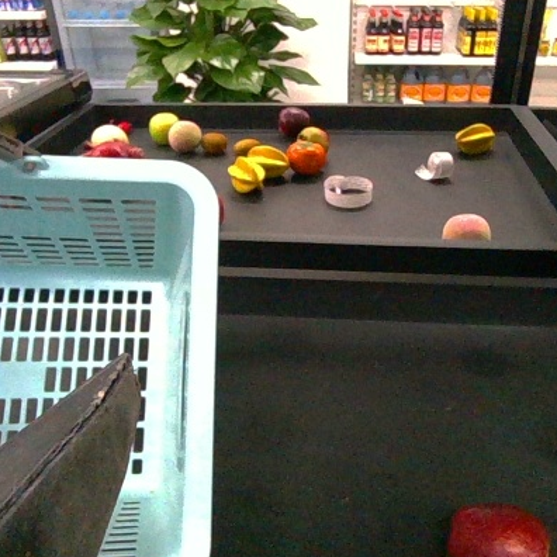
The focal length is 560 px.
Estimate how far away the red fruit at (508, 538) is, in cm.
47.2
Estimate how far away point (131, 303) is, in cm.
54.7
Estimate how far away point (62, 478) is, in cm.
7.4
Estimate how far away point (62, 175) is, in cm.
37.6
